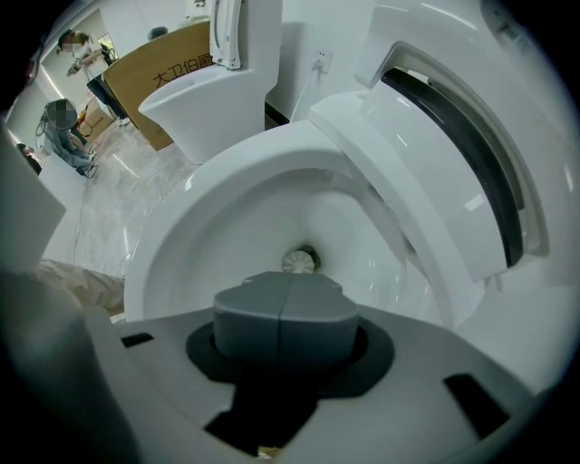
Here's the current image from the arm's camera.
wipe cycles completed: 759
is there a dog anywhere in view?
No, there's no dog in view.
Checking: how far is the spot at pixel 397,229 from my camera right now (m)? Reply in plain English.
About 0.193 metres.
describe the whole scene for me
The camera looks past a grey gripper mount into an open white toilet, with a small round whitish object visible down in the bowl. Behind it are another white toilet-like fixture and a large brown cardboard piece with Chinese characters on it. People are off to the upper left on a shiny tiled floor.
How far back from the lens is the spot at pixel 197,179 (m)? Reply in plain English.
It's roughly 0.144 metres from the lens.
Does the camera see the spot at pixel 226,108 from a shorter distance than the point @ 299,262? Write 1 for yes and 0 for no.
0
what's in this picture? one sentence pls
A fisheye wrist-camera view looking down into a white toilet bowl, with a grey gripper in the foreground and people in the background.
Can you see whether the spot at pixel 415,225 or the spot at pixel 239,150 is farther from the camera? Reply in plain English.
The spot at pixel 239,150, by depth.
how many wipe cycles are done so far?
759 wipe cycles are done.
